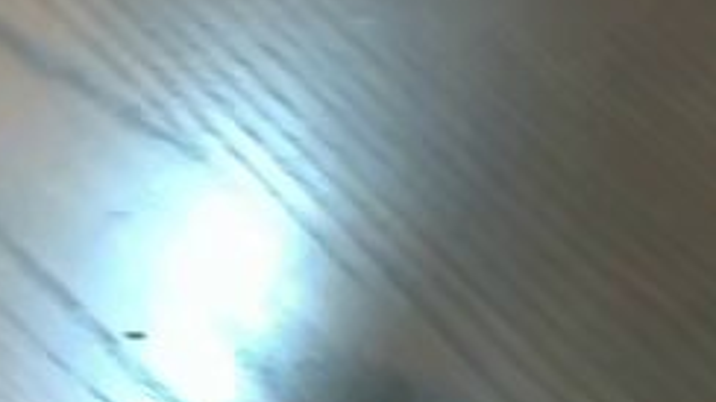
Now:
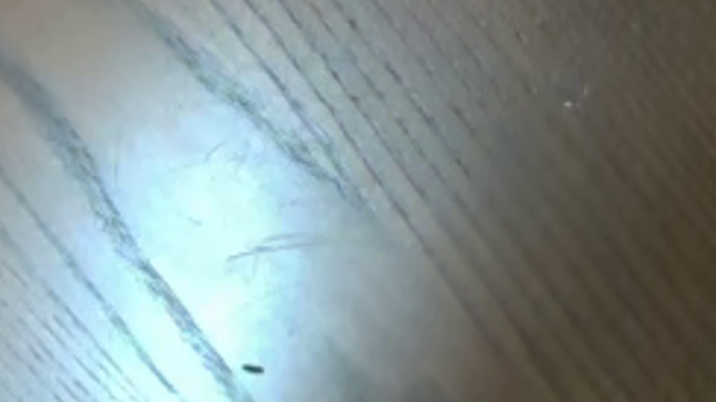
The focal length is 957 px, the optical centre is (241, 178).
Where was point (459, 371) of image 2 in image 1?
[326, 305]
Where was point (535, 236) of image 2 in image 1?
[366, 159]
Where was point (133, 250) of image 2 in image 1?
[6, 240]
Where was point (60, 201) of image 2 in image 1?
out of view
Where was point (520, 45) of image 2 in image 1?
out of view
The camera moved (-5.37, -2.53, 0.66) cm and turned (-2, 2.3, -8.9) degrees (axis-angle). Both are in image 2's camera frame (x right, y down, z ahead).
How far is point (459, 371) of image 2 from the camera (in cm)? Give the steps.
Match in image 1: (326, 305)
Lens distortion: small
With the camera's turn undone = (326, 305) rotated by (2, -2.3, 8.9) degrees = (269, 280)
Disparity in x = 269 - 459 = -190 px
Pixels from centre = 269 - 241 = 28 px
Depth = (focal length * move right - pixels from centre * move ahead) / disparity = (957 * (-5.37) - 28 * 0.66) / (-190) = (-5139.09 - 18.48) / (-190) = -5157.57 / (-190) = 27.1 cm
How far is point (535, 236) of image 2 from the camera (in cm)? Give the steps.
Match in image 1: (366, 159)
Lens distortion: small
With the camera's turn undone = (366, 159) rotated by (2, -2.3, 8.9) degrees = (331, 142)
Disparity in x = 331 - 535 = -204 px
Pixels from centre = 331 - 241 = 90 px
Depth = (focal length * move right - pixels from centre * move ahead) / disparity = (957 * (-5.37) - 90 * 0.66) / (-204) = (-5139.09 - 59.4) / (-204) = -5198.49 / (-204) = 25.5 cm
